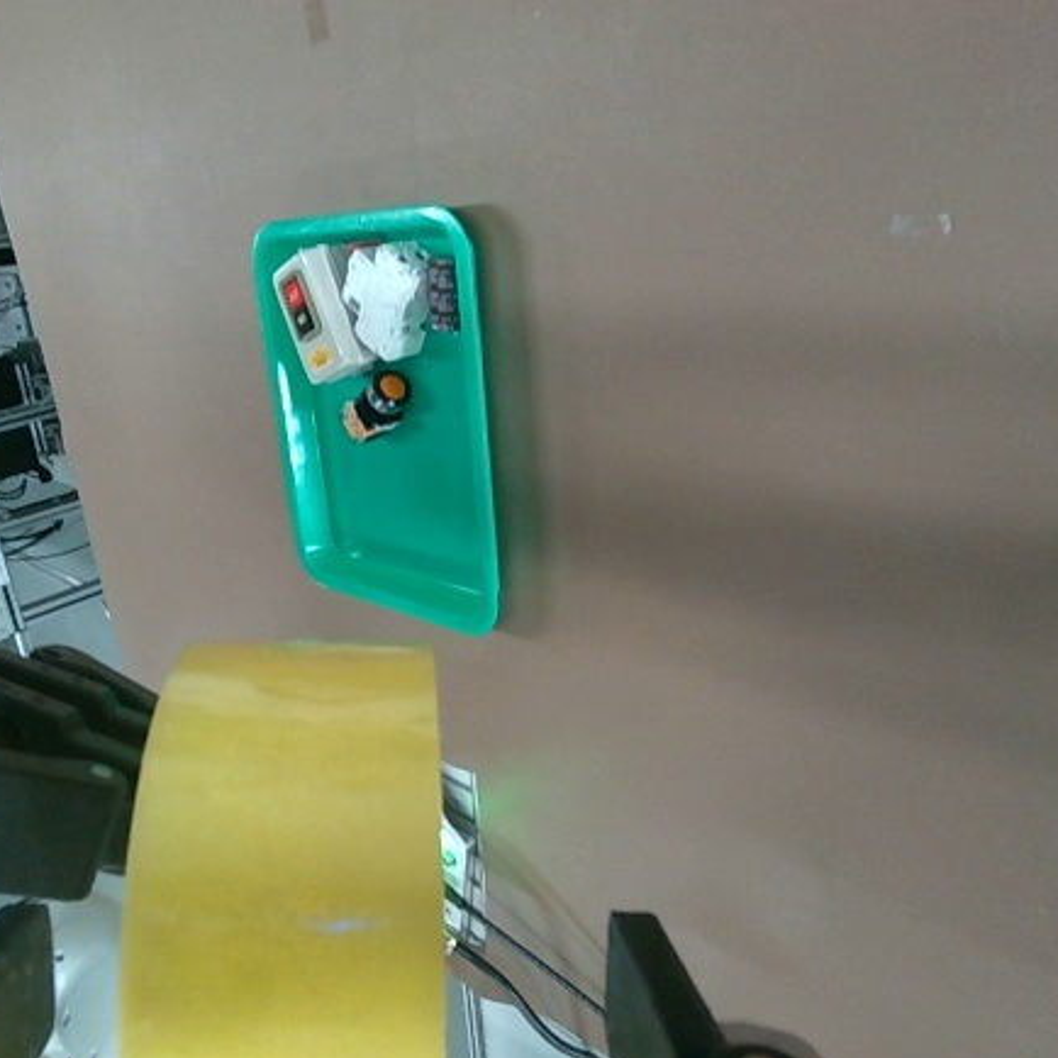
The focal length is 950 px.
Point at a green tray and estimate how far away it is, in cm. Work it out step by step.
Location: (391, 513)
Edges: (361, 213), (391, 604)
Size in pixels = √((391 - 361)² + (604 - 213)²) = 392 px
Actual size ≈ 33.2 cm
Distance from the camera = focal length · actual size / size in pixels = 950 · 33.2 / 392 = 80.5 cm
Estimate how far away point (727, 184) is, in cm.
52.9
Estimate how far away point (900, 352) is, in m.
0.492
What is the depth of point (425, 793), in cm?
16.6
